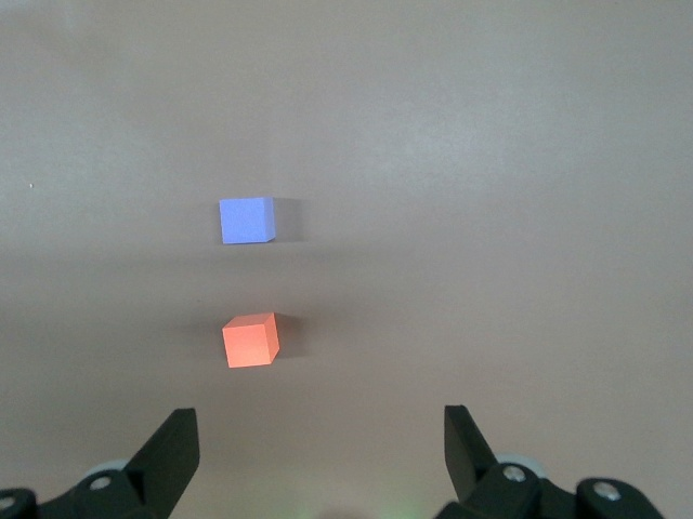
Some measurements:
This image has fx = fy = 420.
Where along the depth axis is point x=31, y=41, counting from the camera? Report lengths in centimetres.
59.6 cm.

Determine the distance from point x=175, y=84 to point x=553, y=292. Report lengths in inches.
24.9 in.

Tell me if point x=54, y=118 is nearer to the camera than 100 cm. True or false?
True.

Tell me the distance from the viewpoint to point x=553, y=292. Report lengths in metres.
0.624 m.

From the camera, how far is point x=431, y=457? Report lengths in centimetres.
68.5 cm.

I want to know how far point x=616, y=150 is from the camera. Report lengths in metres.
0.582 m.

